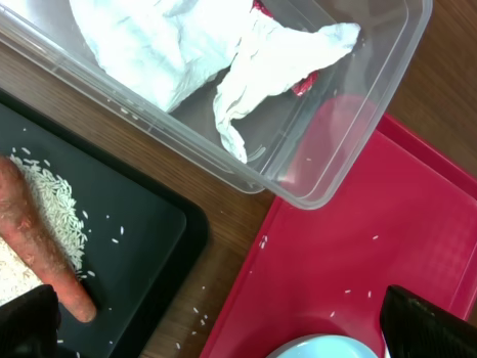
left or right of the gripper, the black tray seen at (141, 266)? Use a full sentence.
With respect to the fingers, the black tray seen at (141, 266) is located on the left.
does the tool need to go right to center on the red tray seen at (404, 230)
Yes.
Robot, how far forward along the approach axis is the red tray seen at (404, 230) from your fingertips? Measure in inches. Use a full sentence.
Along the tool axis, the red tray seen at (404, 230) sits beyond the tool tip by 9.5 in.
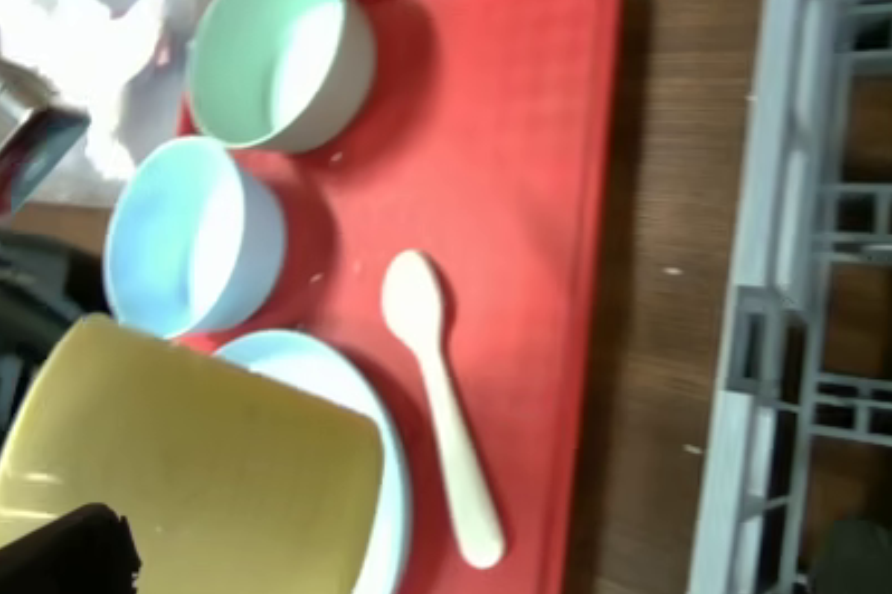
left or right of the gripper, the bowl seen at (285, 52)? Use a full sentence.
With respect to the fingers, the bowl seen at (285, 52) is located on the left.
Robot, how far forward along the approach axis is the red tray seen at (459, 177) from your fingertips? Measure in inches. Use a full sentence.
Along the tool axis, the red tray sits beyond the tool tip by 11.4 in.
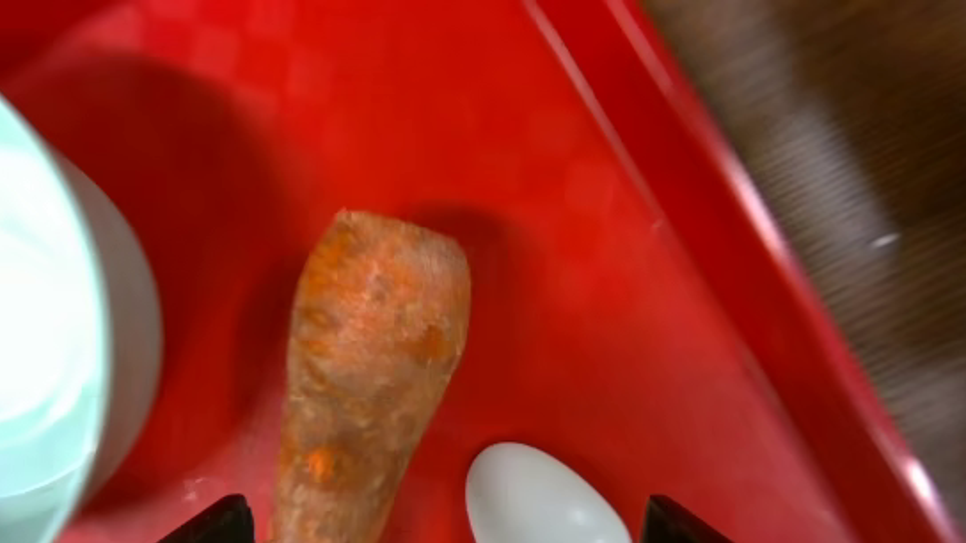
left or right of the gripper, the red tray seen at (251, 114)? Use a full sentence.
With respect to the fingers, the red tray is located on the left.
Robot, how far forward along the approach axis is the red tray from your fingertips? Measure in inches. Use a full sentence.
Along the tool axis, the red tray sits beyond the tool tip by 3.1 in.
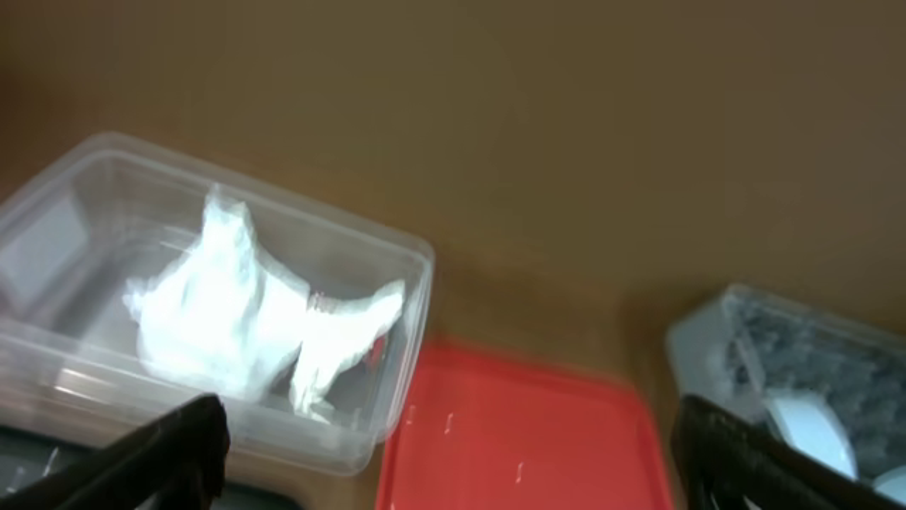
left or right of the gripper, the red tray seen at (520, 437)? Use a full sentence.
With respect to the fingers, the red tray is located on the right.
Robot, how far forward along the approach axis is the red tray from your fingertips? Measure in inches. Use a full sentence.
Along the tool axis, the red tray sits beyond the tool tip by 10.5 in.
